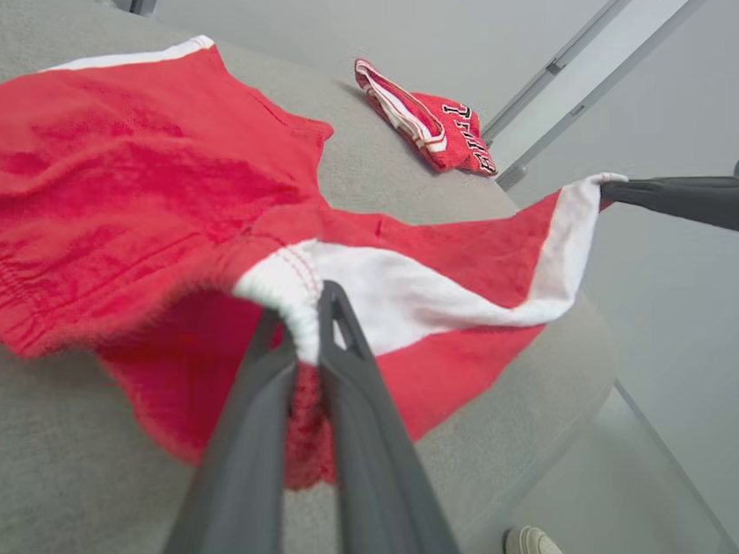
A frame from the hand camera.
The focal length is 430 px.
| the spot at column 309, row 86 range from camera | 18.4 in |
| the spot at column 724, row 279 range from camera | 43.5 in |
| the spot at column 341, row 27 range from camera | 31.8 in |
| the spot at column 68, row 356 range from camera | 6.5 in |
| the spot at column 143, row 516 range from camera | 6.2 in |
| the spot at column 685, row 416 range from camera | 48.6 in |
